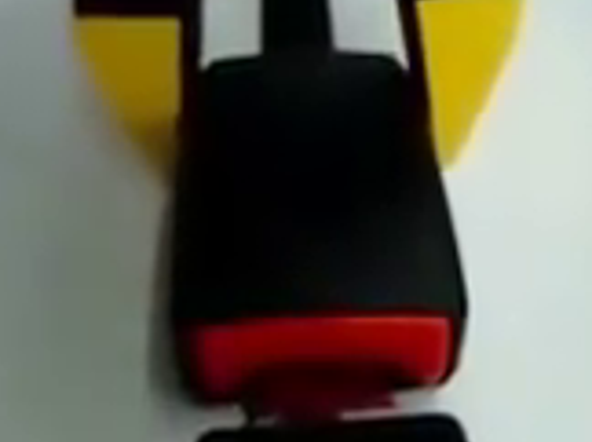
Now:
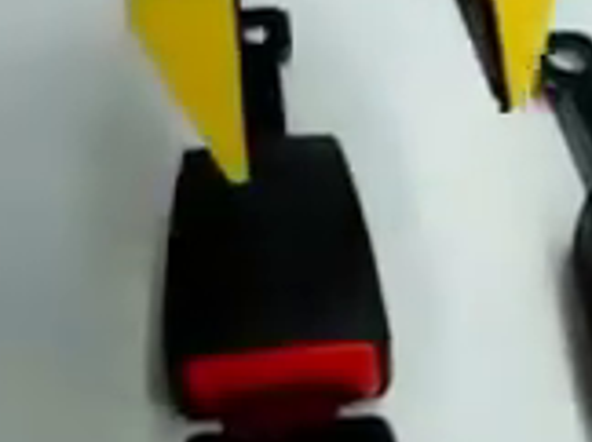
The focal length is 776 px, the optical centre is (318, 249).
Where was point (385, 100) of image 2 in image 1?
hidden
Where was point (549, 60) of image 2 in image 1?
out of view
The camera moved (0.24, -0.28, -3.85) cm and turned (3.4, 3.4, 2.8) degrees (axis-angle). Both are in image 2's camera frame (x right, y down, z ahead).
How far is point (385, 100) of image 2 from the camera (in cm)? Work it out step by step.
In image 1: hidden, so can't triangulate
Depth: about 24.8 cm
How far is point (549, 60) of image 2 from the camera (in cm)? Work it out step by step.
In image 1: out of view, so can't triangulate
Depth: about 24.8 cm
